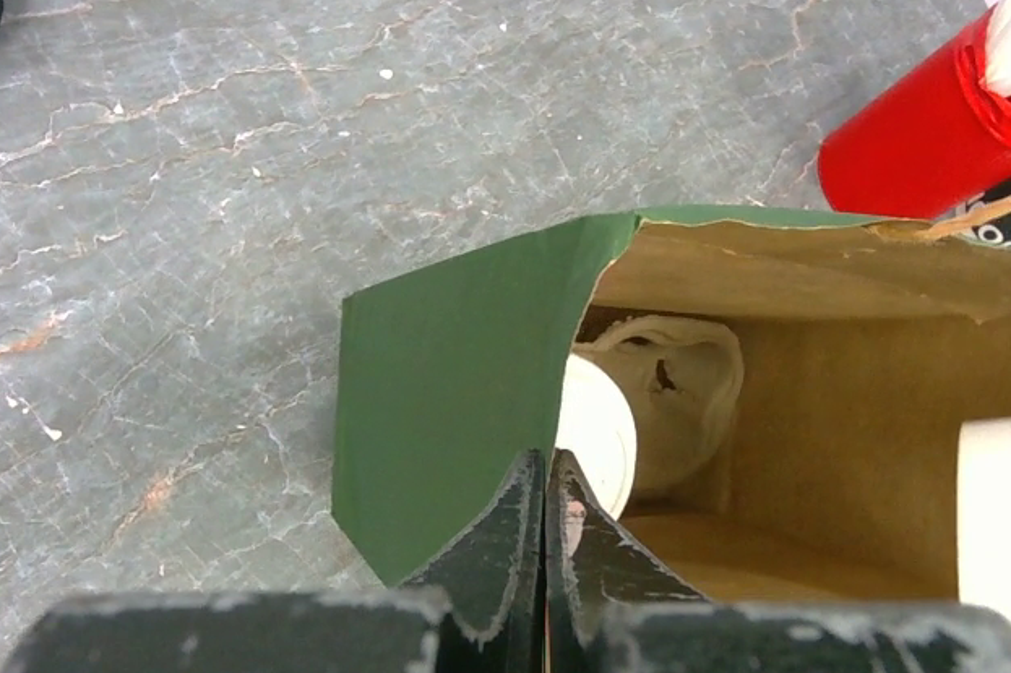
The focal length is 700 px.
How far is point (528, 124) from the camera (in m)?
0.485
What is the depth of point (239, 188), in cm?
40.6
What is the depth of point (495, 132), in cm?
47.5
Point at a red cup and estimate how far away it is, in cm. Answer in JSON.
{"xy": [937, 141], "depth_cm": 47.4}
